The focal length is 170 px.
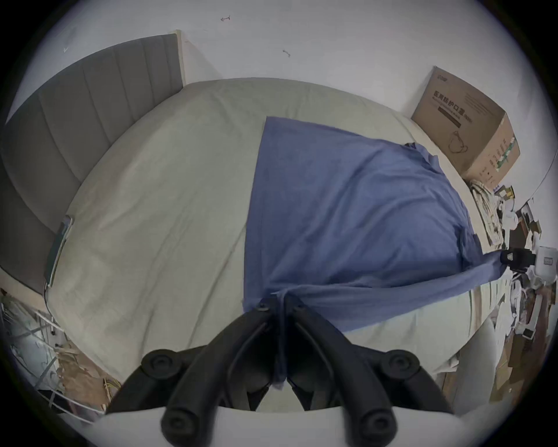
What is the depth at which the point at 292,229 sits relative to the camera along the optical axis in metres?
0.209

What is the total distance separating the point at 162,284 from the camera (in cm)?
15.7

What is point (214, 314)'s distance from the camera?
5.89 inches

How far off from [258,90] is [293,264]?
65.7 centimetres

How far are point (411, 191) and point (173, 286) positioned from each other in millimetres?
452

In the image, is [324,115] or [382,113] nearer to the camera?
[324,115]

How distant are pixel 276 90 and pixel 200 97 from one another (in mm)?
301

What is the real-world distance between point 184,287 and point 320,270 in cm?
15.9

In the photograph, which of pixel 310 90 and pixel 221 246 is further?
pixel 310 90

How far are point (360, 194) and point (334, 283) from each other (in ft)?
0.517

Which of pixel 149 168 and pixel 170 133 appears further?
pixel 170 133

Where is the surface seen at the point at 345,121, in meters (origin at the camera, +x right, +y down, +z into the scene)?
(0.204, -0.316, 0.419)

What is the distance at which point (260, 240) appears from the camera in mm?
198

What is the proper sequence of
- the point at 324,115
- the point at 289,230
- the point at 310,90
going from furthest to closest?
the point at 310,90
the point at 324,115
the point at 289,230

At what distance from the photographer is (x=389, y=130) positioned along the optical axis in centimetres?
46.3

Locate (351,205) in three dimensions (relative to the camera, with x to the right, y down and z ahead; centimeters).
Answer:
(11.1, -2.9, 23.8)

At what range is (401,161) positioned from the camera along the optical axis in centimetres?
33.8

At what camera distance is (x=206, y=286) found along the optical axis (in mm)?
164

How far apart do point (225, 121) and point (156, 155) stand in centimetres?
18.5

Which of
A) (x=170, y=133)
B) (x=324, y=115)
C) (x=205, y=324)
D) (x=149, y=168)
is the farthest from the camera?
(x=324, y=115)

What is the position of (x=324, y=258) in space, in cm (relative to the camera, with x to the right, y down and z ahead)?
(5.5, 4.1, 19.2)

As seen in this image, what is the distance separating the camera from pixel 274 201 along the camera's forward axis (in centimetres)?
22.9

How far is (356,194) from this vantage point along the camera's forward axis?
25.1 centimetres
